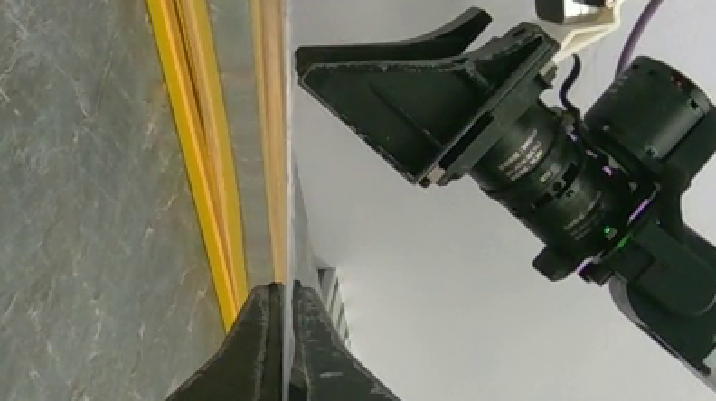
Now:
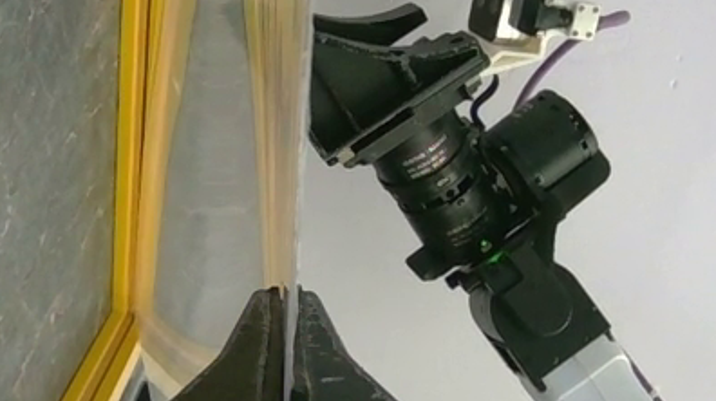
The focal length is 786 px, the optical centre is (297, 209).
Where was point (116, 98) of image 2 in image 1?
[191, 185]
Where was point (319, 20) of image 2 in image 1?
[372, 60]
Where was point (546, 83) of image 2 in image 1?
[640, 50]
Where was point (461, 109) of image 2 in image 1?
[548, 99]
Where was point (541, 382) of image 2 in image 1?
[703, 364]
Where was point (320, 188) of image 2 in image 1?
[434, 217]
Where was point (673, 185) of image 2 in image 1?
out of view
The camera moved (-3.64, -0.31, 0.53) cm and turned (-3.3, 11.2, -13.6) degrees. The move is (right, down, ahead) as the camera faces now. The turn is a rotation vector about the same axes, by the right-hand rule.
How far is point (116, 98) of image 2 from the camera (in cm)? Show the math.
Match in image 1: (191, 185)
Lens distortion: small
Without the rotation = (191, 185) rotated by (3.3, -11.2, 13.6) degrees = (44, 93)
Shift in x = 44 - 116 = -72 px
Pixels from centre = 44 - 297 = -253 px
Depth = (focal length × move right - pixels from centre × move ahead) / shift = (786 × (-3.64) - (-253) × 0.53) / (-72) = (-2861.04 - (-134.09)) / (-72) = -2726.95 / (-72) = 37.9 cm
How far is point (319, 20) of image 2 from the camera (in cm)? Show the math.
Match in image 1: (372, 60)
Lens distortion: small
Without the rotation = (372, 60) rotated by (3.3, -11.2, 13.6) degrees = (258, 17)
Shift in x = 258 - 319 = -61 px
Pixels from centre = 258 - 297 = -39 px
Depth = (focal length × move right - pixels from centre × move ahead) / shift = (786 × (-3.64) - (-39) × 0.53) / (-61) = (-2861.04 - (-20.67)) / (-61) = -2840.37 / (-61) = 46.6 cm
